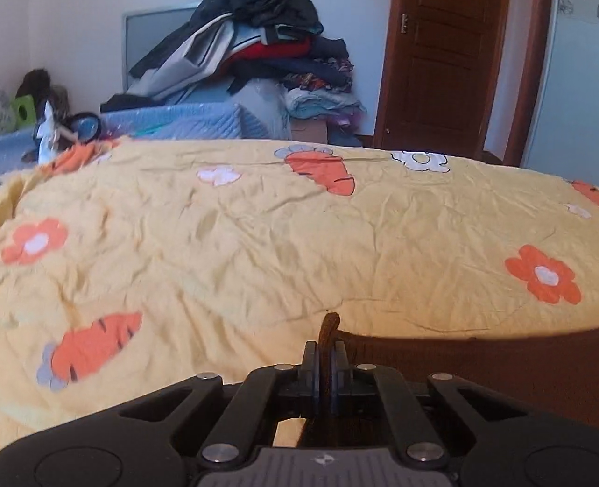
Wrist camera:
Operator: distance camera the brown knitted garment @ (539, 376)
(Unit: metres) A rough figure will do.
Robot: 0.19 m
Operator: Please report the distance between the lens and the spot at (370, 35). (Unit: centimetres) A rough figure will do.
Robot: 205 cm
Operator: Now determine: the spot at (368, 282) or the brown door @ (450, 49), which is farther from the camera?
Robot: the brown door @ (450, 49)
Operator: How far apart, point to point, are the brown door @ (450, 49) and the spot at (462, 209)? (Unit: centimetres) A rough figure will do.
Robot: 233 cm
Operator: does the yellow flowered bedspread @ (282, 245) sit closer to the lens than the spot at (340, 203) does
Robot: yes
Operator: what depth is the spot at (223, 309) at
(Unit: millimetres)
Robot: 260 mm
